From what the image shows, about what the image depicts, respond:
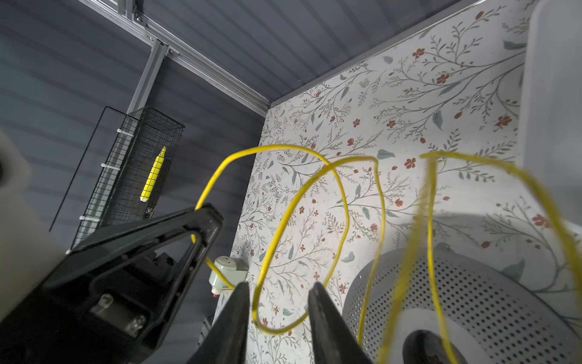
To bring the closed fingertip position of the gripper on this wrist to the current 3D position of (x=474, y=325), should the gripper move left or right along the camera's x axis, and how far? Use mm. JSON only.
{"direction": "right", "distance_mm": 168}

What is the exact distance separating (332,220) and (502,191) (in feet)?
0.770

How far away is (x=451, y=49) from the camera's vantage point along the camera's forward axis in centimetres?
31.9

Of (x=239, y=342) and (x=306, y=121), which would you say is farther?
(x=306, y=121)

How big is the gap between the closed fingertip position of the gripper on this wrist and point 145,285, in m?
0.088

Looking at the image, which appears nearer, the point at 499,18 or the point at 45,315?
the point at 45,315

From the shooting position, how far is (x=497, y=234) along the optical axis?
22.5 cm

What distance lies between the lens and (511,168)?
23.1 centimetres

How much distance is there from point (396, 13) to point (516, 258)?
422mm

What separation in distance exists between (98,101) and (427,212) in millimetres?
743

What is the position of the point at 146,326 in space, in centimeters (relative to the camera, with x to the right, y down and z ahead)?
(-7.4, 7.8, 11.3)

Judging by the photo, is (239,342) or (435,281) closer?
(239,342)

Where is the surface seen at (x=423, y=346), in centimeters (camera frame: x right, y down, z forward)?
(16.6, 18.3, 23.5)

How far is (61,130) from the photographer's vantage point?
18.85 inches

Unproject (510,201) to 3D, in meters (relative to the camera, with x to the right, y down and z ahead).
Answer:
(0.253, 0.025, 0.225)

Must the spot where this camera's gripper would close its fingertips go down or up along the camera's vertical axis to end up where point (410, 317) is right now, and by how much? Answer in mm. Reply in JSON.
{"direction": "down", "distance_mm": 85}

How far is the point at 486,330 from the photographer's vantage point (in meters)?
0.169

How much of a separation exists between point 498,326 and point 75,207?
744 millimetres

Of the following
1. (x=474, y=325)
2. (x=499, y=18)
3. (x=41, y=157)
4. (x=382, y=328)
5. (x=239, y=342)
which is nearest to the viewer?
(x=239, y=342)

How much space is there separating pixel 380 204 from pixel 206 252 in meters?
0.297

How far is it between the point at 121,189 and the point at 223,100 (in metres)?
0.402

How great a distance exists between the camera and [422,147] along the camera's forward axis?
31.0 centimetres

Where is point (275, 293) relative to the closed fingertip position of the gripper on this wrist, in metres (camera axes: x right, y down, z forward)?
(-0.011, 0.196, 0.366)

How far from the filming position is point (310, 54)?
0.542 metres

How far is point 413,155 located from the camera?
12.46 inches

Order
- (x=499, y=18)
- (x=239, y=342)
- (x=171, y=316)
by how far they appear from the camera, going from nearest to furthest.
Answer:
(x=239, y=342), (x=171, y=316), (x=499, y=18)

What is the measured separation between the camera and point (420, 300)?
20.8cm
